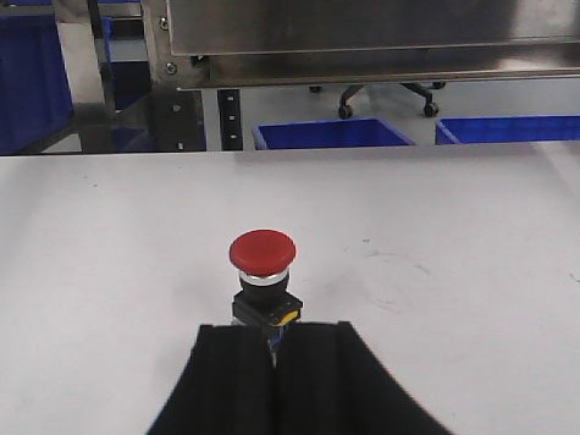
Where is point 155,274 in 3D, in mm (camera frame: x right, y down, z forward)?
(-97, 41, 432)

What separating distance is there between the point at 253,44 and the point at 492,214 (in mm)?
251

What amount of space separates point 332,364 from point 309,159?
0.497 metres

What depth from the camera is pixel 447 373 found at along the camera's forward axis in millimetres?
346

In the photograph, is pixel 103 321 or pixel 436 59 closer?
pixel 103 321

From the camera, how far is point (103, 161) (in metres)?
0.592

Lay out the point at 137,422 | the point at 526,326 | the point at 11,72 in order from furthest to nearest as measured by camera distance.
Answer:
the point at 11,72
the point at 526,326
the point at 137,422

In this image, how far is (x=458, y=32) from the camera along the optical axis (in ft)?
1.737

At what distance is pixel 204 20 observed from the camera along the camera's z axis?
526 mm

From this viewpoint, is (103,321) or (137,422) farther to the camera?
(103,321)

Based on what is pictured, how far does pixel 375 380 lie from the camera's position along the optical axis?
0.305 ft

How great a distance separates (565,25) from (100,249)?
17.01 inches

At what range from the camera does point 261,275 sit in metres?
0.329

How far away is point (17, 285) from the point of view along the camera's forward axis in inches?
16.62

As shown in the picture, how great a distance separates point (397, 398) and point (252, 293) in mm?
254

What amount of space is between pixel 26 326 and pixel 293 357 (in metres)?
0.336

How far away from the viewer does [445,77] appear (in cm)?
57.1

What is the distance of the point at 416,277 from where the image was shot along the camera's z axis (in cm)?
42.1

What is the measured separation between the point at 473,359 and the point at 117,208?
313mm

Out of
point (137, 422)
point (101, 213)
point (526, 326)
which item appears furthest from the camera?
point (101, 213)

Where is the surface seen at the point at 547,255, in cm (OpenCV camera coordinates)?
(18.5, 2.8, 44.2)

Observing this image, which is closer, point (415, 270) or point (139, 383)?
point (139, 383)

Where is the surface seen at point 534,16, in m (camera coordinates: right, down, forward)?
(0.208, -0.172, 0.523)
